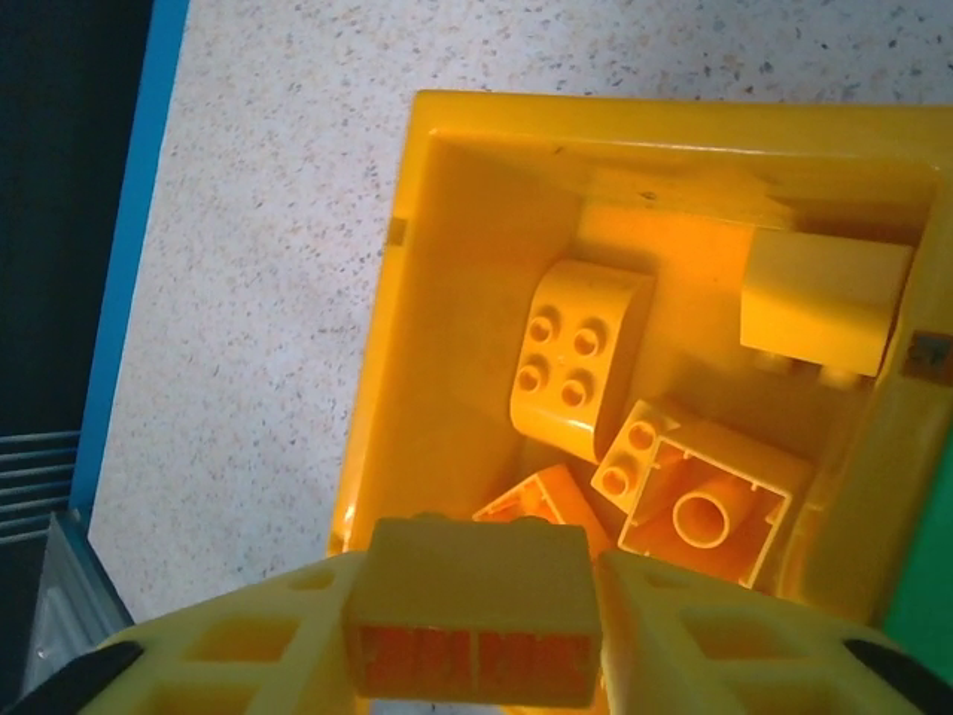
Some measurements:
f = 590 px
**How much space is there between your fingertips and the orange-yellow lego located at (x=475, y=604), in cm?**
1.7 centimetres

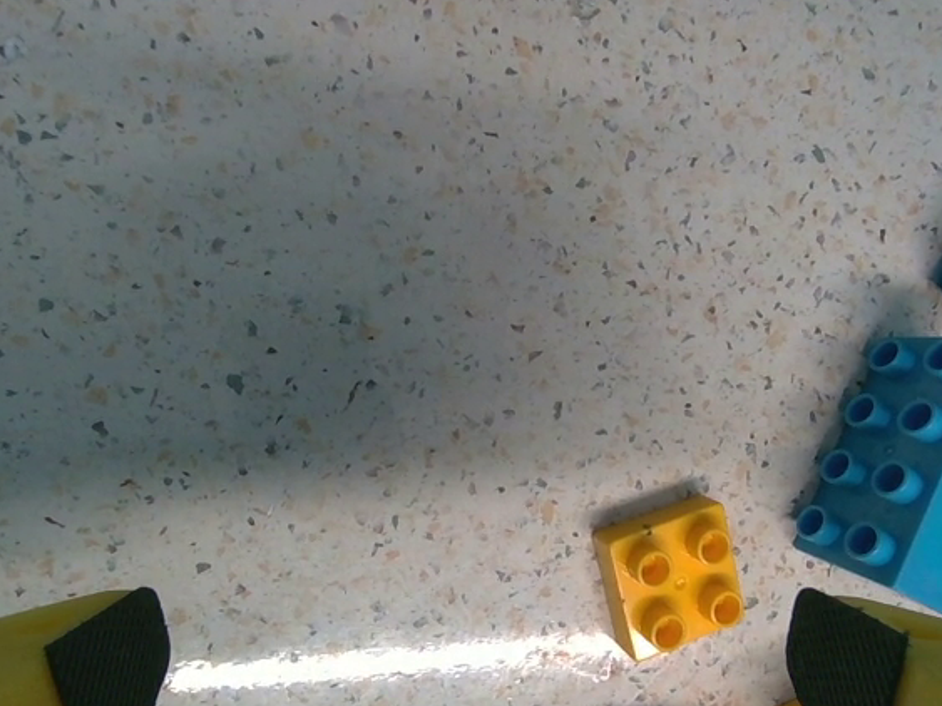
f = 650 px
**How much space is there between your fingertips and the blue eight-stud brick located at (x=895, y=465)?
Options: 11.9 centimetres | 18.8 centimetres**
11.9 centimetres

